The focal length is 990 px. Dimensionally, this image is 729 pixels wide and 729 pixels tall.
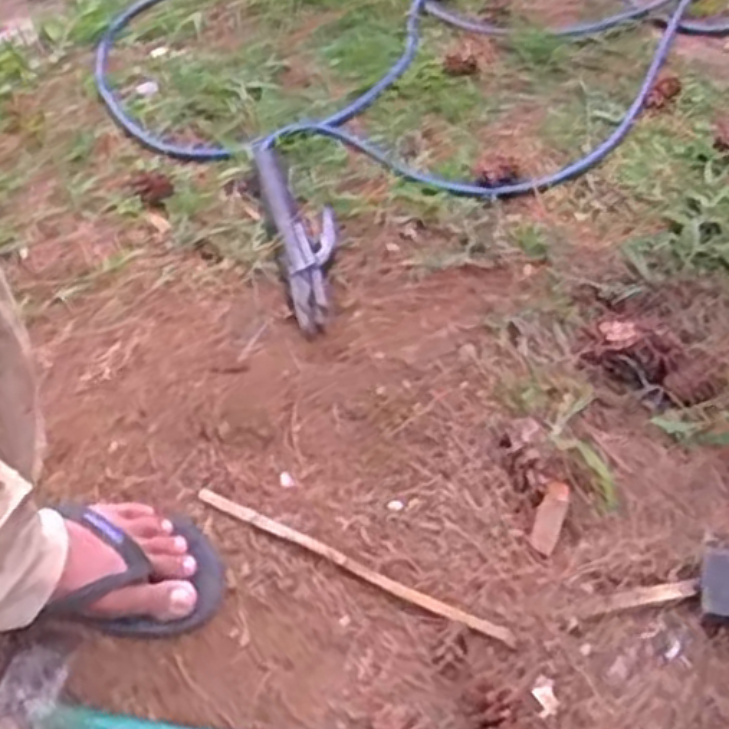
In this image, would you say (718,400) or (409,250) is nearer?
(718,400)

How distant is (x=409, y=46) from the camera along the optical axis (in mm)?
1329

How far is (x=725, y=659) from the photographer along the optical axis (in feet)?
2.777

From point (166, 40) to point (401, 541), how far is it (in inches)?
34.19

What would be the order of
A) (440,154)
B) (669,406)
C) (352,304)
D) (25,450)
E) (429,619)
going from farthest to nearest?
1. (440,154)
2. (352,304)
3. (669,406)
4. (429,619)
5. (25,450)

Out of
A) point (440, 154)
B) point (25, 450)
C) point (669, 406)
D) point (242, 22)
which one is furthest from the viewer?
point (242, 22)

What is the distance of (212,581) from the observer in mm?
906

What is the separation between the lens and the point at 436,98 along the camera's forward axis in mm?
1264

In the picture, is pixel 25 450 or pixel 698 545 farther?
pixel 698 545

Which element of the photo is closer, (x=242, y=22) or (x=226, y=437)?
(x=226, y=437)

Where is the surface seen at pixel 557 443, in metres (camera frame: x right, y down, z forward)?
(0.184, 0.074, 0.951)

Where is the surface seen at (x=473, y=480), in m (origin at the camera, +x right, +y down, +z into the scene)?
(0.104, 0.109, 0.949)

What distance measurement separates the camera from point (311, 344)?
1.053 m

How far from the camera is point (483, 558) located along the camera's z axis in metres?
0.910

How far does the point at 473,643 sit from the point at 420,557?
8.8 centimetres

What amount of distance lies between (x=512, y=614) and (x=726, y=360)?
1.125ft

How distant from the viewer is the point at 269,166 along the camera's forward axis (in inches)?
46.54

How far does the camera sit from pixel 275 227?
1.123 meters

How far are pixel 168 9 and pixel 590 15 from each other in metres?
0.628

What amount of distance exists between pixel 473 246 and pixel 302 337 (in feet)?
0.733

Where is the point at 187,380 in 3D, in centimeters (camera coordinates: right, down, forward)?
(-18.0, 1.5, 101.8)

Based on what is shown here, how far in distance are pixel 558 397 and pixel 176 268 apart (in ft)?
1.493

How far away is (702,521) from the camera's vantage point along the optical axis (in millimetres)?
910
